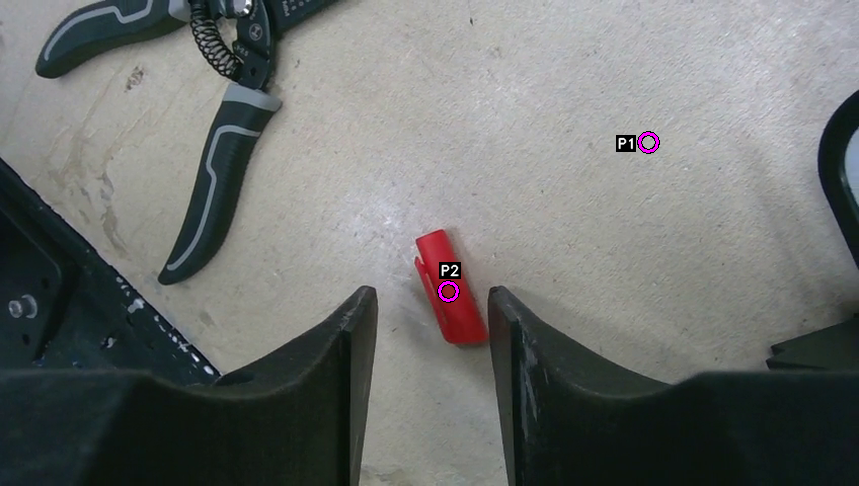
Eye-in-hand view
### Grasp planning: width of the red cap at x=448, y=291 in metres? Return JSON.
{"answer_m": 0.015}

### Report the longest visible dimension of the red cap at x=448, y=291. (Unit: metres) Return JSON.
{"answer_m": 0.042}

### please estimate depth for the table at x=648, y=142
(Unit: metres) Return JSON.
{"answer_m": 0.132}

